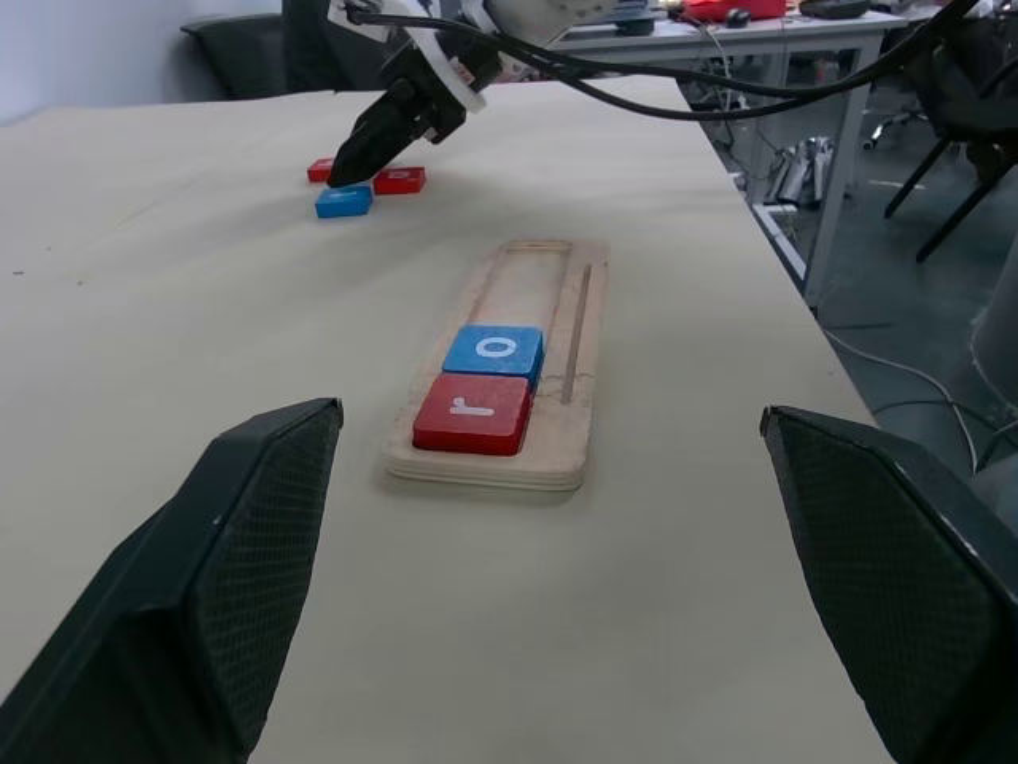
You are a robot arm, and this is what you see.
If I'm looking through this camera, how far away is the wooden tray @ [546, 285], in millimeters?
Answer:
I'd estimate 267 mm.
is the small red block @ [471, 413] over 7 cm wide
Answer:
No.
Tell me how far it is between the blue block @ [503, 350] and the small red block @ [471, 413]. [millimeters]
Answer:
Straight line: 34 mm.
